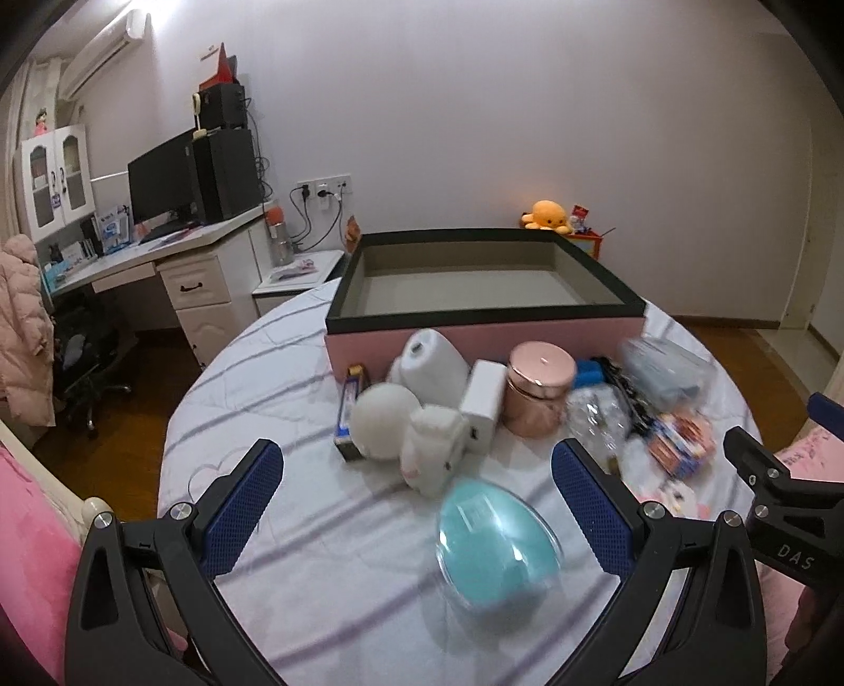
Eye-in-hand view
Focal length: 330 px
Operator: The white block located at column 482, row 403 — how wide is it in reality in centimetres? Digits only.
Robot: 2.6
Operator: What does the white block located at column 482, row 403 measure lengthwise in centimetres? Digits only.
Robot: 6.2
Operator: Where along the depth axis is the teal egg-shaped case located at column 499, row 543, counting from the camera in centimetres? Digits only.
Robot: 12.2
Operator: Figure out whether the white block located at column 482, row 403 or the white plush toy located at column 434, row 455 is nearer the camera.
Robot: white plush toy
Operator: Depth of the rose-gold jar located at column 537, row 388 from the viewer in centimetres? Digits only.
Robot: 18.7
